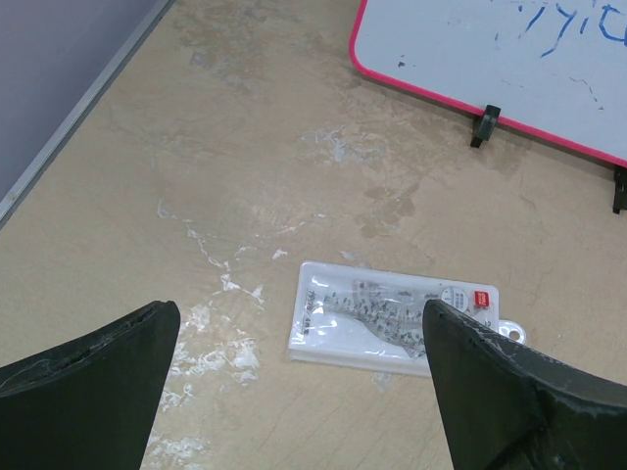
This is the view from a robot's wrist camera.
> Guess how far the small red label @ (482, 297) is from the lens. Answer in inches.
14.1 in
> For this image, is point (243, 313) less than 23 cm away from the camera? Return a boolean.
false
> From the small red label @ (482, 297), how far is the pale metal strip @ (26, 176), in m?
0.415 m
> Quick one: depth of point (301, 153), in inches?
15.6 in
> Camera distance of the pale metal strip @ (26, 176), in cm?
37.7 cm
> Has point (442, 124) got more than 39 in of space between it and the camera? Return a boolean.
false
